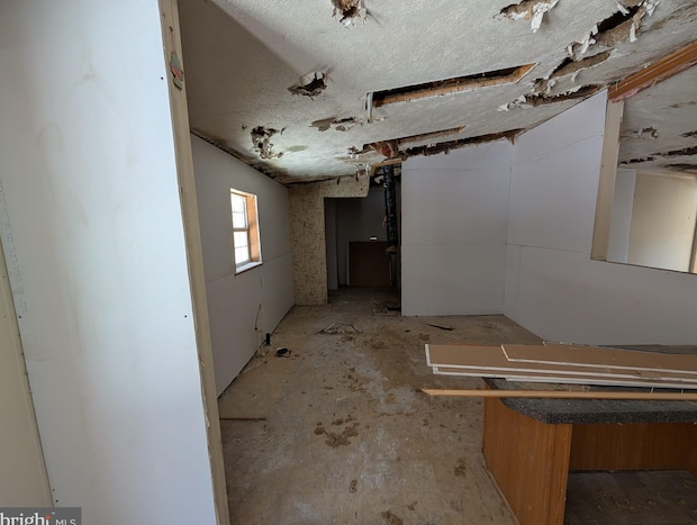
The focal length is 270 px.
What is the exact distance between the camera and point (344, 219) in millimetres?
6433

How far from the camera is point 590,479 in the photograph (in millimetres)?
1450

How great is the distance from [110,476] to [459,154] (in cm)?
462

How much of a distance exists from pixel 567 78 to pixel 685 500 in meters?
2.69

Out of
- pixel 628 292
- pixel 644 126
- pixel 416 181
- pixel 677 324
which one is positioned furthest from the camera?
pixel 416 181

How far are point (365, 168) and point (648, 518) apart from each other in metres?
4.09

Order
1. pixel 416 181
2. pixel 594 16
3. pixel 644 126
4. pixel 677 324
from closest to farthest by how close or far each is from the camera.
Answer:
pixel 594 16
pixel 677 324
pixel 644 126
pixel 416 181

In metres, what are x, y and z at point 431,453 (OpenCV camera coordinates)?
(0.53, 1.22, 1.67)

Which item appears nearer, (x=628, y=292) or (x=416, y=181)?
(x=628, y=292)

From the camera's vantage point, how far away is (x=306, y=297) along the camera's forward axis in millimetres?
5176

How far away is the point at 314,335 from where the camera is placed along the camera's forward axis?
3689 millimetres

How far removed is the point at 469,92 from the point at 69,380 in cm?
271

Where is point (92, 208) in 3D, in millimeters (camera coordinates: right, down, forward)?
(-841, -176, 894)

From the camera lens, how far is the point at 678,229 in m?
4.64

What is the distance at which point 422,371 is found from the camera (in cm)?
267

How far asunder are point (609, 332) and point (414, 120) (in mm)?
2565

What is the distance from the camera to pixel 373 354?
10.1ft

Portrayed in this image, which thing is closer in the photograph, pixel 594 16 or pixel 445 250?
pixel 594 16

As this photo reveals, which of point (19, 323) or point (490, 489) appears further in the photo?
point (490, 489)

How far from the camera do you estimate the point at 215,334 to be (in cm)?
225

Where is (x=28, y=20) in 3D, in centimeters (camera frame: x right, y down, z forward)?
(-96, -72, 83)

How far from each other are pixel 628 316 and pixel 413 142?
2621 mm

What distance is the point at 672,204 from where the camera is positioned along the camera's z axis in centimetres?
459
